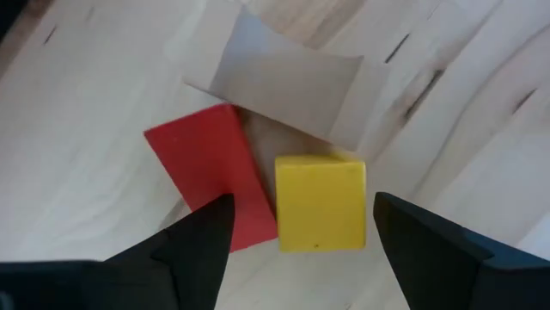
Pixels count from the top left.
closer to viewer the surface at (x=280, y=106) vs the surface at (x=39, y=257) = the surface at (x=280, y=106)
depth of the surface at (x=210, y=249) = 8 cm
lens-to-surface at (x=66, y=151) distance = 12 cm
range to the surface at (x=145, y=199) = 12 cm
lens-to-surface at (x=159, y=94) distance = 11 cm
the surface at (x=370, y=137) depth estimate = 12 cm
